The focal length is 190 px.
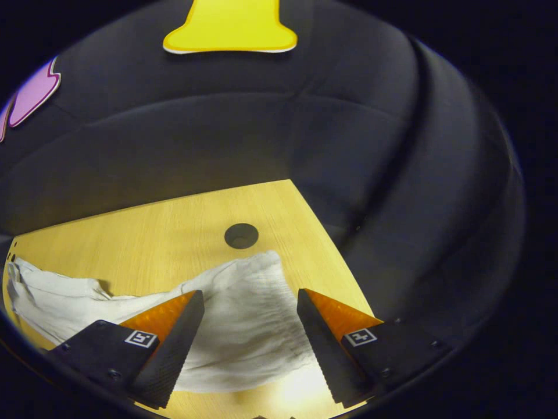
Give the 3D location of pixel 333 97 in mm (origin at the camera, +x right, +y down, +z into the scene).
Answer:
(106, -220, 261)

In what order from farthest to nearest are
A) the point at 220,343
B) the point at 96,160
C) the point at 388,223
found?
the point at 388,223 → the point at 96,160 → the point at 220,343

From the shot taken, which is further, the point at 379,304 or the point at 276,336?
the point at 379,304

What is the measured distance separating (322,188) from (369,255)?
0.225 m

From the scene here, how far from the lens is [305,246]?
0.874 ft

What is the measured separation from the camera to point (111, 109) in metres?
0.146

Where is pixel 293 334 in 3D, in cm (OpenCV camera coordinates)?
(2.2, 15.2, 15.8)

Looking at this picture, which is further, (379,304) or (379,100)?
(379,304)

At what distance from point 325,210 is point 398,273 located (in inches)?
10.18

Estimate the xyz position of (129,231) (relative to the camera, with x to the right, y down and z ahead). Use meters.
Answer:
(-0.270, 0.045, 0.258)

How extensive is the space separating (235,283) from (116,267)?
0.204m

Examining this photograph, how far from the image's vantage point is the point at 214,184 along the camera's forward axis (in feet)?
1.110

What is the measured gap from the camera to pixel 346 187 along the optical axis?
0.411 meters

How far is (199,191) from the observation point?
0.339 m

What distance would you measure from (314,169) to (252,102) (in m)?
0.192

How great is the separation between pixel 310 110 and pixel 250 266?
0.949 ft

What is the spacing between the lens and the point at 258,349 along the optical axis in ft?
0.463

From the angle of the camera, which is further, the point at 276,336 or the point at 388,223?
the point at 388,223

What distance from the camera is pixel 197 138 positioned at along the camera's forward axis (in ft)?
0.830

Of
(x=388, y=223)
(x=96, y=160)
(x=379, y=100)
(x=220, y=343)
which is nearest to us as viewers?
(x=220, y=343)

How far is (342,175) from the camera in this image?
1.268 feet

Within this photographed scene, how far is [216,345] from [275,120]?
360mm

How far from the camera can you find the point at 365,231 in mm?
430
